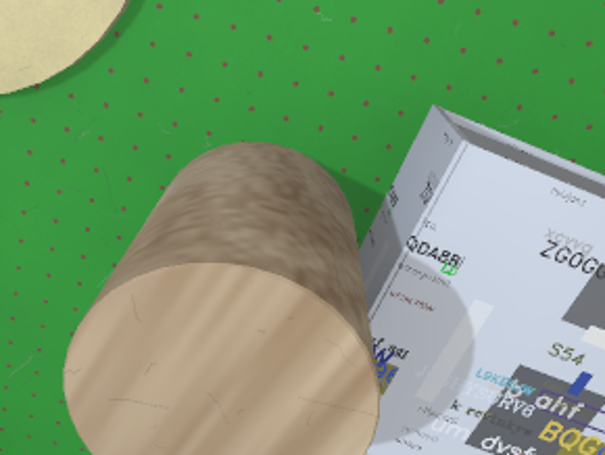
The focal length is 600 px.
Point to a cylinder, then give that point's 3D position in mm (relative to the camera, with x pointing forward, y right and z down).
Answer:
(232,341), at (93, -11, 18)

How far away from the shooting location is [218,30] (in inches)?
5.37

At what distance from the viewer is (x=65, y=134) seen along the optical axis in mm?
147

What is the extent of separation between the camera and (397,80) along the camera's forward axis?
0.461ft

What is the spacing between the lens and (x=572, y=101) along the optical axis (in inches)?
5.60

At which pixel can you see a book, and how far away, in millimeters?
[558, 426], 141 millimeters
